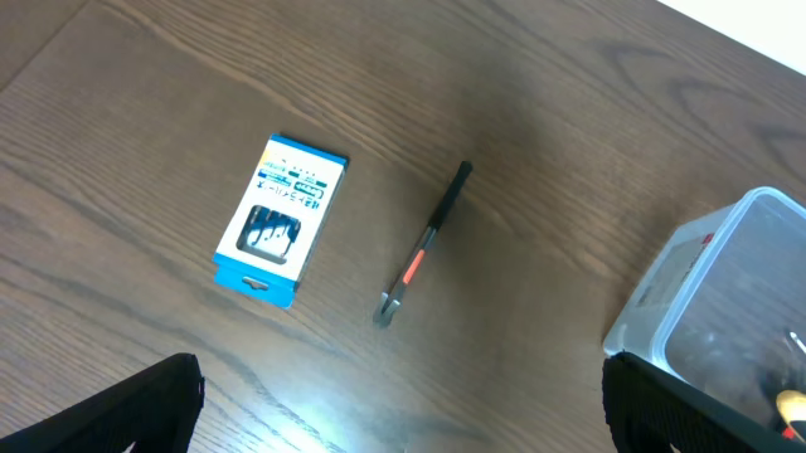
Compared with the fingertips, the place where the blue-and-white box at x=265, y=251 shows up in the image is higher.
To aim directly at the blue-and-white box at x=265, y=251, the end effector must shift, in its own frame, down.
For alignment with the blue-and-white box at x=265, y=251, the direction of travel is left.
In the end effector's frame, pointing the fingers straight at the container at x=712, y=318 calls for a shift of 308 millimetres to the right and 190 millimetres down.
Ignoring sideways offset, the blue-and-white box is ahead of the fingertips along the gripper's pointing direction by 253 millimetres.
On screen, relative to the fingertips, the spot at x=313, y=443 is lower.
